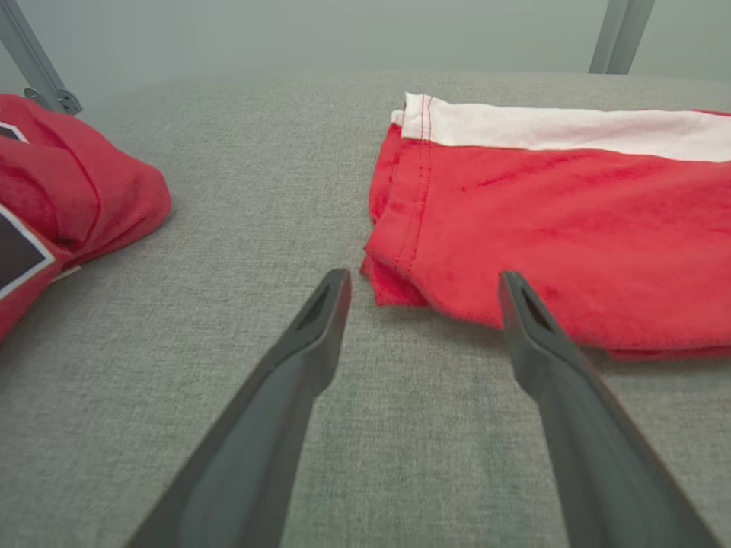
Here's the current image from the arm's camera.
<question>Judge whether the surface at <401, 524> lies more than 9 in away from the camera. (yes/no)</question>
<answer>no</answer>
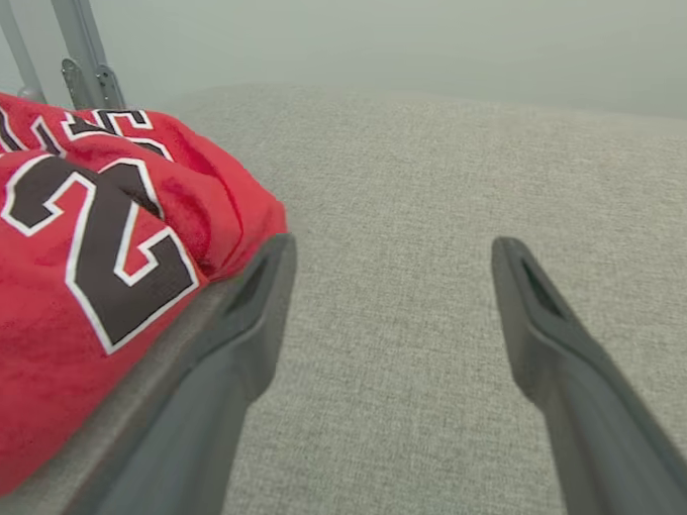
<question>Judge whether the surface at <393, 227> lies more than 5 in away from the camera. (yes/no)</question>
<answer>yes</answer>
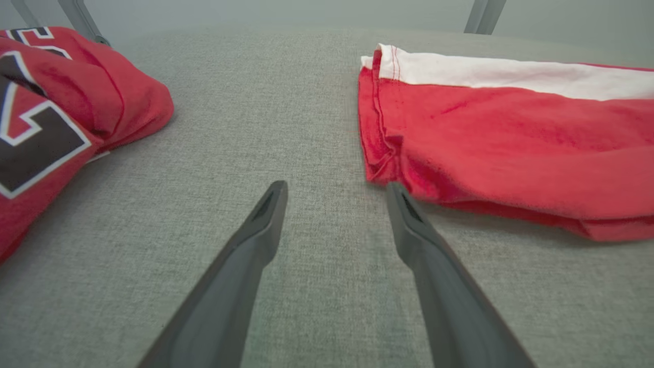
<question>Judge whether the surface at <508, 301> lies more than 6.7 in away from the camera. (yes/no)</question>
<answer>no</answer>
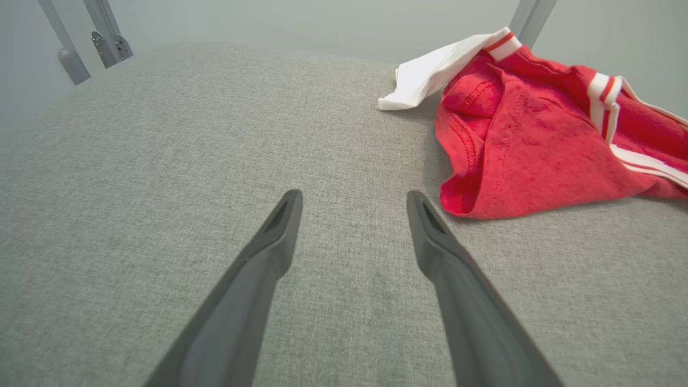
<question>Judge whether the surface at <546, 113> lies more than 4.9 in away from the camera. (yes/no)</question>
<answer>yes</answer>
